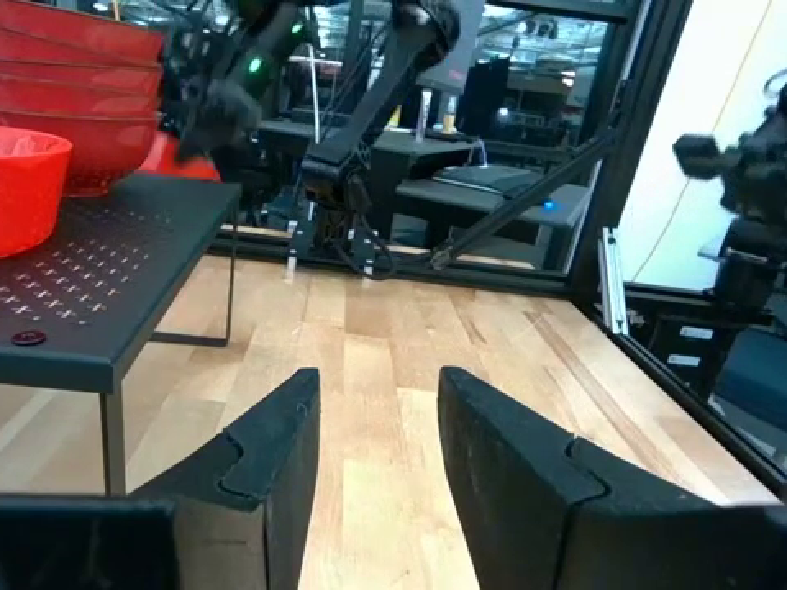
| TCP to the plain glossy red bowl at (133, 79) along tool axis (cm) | 25.9 |
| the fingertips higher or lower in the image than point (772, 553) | higher |
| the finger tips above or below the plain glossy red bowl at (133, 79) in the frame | below |
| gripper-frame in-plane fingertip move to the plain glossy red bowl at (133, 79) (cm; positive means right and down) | (-12.9, -7.3) |
